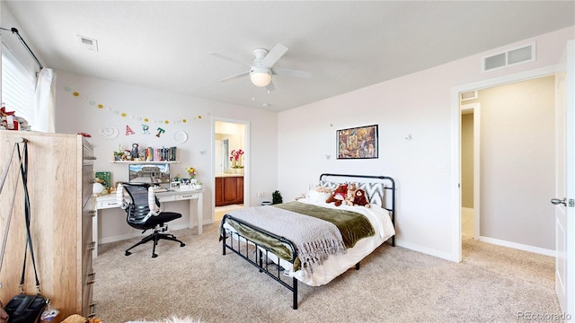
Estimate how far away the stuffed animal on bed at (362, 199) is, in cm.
327.7
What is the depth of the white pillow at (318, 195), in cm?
362.9
